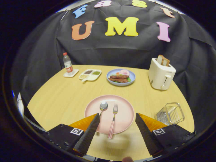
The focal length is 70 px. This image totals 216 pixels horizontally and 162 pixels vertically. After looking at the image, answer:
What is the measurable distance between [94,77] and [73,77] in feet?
0.62

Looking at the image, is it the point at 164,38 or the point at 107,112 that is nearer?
the point at 107,112

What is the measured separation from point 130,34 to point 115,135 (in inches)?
34.54

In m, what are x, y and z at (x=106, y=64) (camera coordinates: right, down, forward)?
(-0.029, -0.214, 0.818)

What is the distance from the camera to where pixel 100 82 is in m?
0.49

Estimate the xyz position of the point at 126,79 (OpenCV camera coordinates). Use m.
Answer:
(0.118, -0.013, 0.449)

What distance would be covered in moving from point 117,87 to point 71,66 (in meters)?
0.43

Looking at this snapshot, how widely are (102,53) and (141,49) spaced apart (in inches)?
16.86

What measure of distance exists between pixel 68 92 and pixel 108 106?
0.883 feet

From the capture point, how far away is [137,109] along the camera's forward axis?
0.28 m

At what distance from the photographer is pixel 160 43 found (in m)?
0.51

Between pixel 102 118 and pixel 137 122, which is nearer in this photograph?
pixel 137 122

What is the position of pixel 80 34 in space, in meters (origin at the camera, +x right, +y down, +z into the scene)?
(-0.373, -0.636, 0.641)

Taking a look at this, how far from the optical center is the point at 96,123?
11.2cm

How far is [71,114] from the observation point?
0.27 metres

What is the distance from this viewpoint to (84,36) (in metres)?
0.65

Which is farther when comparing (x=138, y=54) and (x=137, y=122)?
(x=138, y=54)

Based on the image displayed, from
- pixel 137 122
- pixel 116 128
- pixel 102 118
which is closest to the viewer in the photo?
pixel 137 122

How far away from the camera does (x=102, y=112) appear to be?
28.2cm

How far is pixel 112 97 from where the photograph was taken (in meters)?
0.34

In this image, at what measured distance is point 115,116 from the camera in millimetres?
259

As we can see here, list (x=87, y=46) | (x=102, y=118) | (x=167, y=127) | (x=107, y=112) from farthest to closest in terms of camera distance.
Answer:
(x=87, y=46), (x=107, y=112), (x=102, y=118), (x=167, y=127)

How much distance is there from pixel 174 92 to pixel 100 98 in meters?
0.47
